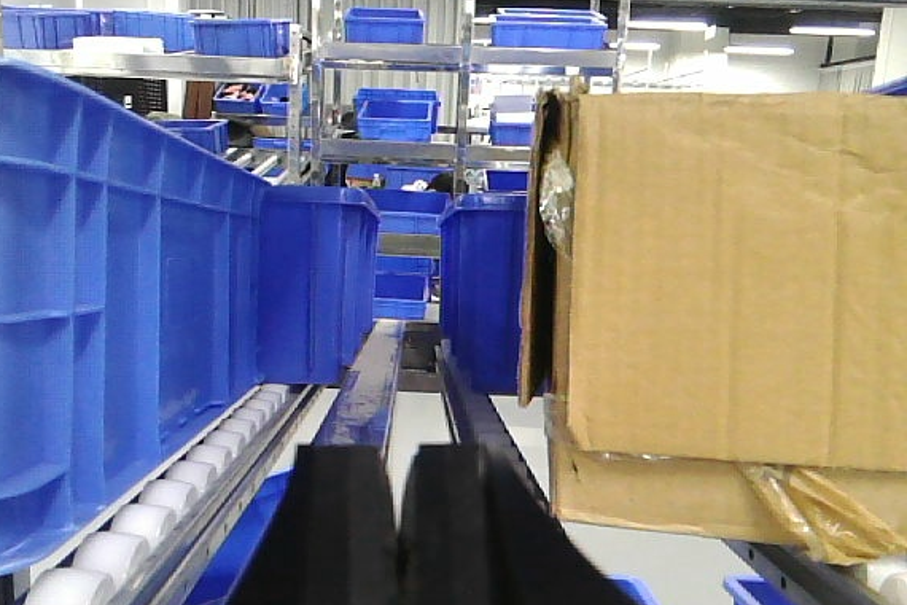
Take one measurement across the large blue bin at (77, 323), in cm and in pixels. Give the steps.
True size ≈ 16.5 cm
Endpoints: (77, 85), (77, 527)
Apparent size = 527 - 85 = 442 px
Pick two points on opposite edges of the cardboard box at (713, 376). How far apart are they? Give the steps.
True size ≈ 19.8 cm
Endpoints: (713, 535), (715, 96)
Apparent size = √((715 - 713)² + (535 - 96)²) = 439 px
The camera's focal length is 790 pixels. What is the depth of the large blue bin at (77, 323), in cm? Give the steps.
Depth = focal length × true size / apparent size = 790 × 16.5 / 442 = 29.5 cm
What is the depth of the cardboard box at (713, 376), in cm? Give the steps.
Depth = focal length × true size / apparent size = 790 × 19.8 / 439 = 35.6 cm
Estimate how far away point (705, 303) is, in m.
0.351
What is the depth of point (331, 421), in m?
0.520
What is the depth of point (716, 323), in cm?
35.1
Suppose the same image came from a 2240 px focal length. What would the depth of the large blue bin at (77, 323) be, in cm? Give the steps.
Depth = focal length × true size / apparent size = 2240 × 16.5 / 442 = 83.6 cm
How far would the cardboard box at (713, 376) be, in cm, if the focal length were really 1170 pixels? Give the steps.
Depth = focal length × true size / apparent size = 1170 × 19.8 / 439 = 52.8 cm
